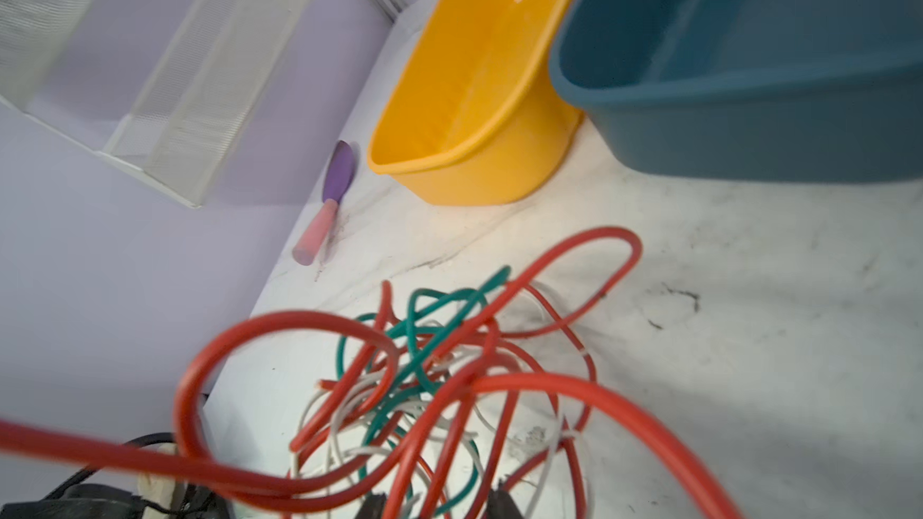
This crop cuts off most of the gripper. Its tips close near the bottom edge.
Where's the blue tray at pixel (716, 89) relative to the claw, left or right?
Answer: Confirmed: right.
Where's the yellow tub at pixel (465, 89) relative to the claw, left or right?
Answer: Confirmed: right.
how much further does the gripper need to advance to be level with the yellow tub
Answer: 32.9 cm or so.
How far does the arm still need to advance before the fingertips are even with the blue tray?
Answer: That'd be 6.4 cm.
